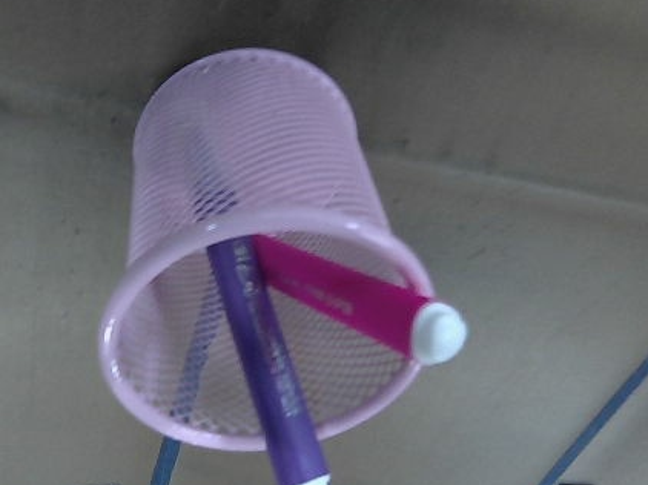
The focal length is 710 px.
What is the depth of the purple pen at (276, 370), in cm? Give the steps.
True size ~ 1.4 cm
Opposite edges: (246, 380), (293, 365)
Size in the image = sqrt((293 - 246)**2 + (380 - 365)**2) = 49 px
Distance from the camera = focal length * true size / size in the image = 710 * 1.4 / 49 = 20.3 cm
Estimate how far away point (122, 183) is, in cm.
26.5
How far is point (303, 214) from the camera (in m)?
0.163
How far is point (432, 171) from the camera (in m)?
0.279
